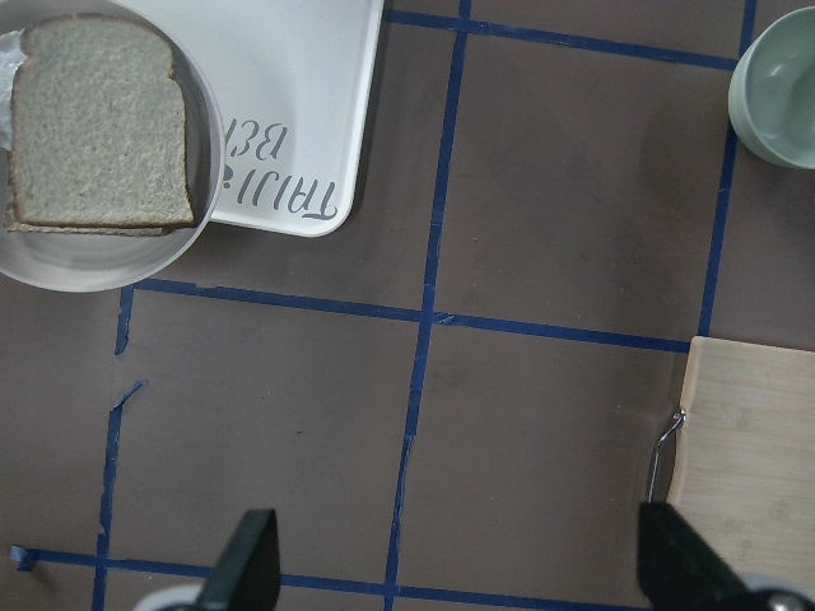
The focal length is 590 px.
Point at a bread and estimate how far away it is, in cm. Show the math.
Location: (97, 158)
Endpoints: (13, 121), (184, 128)
Apparent span = sqrt((184 - 13)^2 + (128 - 121)^2) = 171 px
Real span: about 10.3 cm
Depth = focal length * real span / apparent span = 590 * 10.3 / 171 = 35.5 cm
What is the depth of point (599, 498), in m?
0.51
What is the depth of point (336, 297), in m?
0.49
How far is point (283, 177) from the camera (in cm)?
47.7
